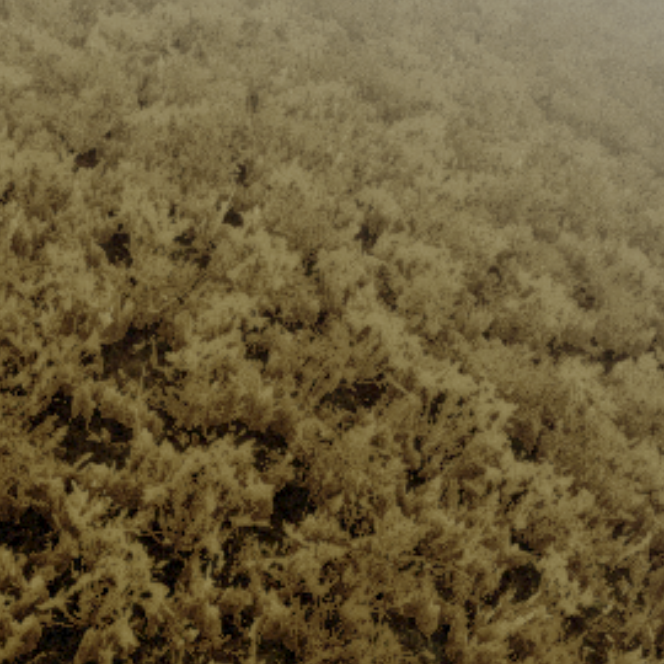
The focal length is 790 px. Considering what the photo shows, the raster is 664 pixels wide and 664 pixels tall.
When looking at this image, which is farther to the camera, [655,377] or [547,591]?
[655,377]

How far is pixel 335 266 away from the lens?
6347mm

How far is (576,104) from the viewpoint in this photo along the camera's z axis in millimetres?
10563

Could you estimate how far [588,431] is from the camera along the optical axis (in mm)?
5505

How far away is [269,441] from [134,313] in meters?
1.23

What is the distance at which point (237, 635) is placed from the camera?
418 centimetres

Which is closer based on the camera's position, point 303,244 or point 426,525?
point 426,525

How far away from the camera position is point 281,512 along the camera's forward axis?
4811 millimetres

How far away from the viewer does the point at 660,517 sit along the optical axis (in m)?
5.61

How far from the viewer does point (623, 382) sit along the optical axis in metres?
6.75

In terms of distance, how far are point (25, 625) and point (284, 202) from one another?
3.93m

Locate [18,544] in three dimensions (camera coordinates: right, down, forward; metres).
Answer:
(-1.60, 1.05, 4.04)

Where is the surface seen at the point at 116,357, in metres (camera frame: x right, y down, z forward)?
(-1.44, 0.15, 5.17)

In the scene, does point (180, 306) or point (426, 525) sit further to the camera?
point (180, 306)

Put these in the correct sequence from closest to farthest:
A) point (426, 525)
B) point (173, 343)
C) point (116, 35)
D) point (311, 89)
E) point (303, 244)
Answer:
point (426, 525), point (173, 343), point (303, 244), point (116, 35), point (311, 89)

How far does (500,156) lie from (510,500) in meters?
5.12

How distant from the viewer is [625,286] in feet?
26.2

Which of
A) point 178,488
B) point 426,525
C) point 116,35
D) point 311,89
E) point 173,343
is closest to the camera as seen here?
point 178,488

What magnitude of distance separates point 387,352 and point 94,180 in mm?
2677

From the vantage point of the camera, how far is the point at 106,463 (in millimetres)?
4575

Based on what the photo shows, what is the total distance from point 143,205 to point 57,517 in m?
2.27

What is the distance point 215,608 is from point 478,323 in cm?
345

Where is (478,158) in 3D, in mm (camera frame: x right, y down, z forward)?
(1523, -1891, 8496)
